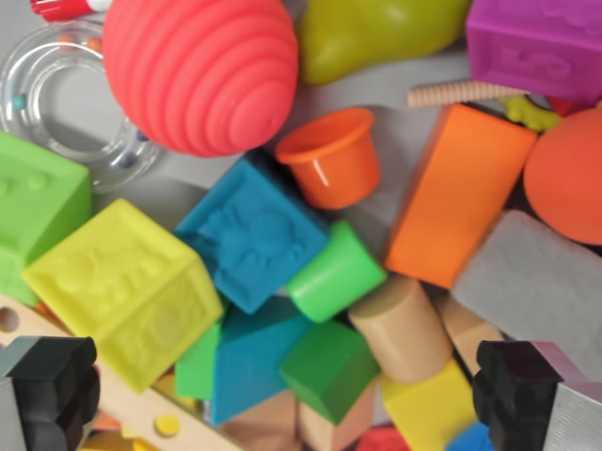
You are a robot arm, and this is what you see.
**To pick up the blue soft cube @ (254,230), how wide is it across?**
Around 5.7 cm

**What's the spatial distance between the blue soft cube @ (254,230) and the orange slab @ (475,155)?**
Around 11.5 cm

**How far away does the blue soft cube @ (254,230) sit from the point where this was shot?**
Around 21.8 cm

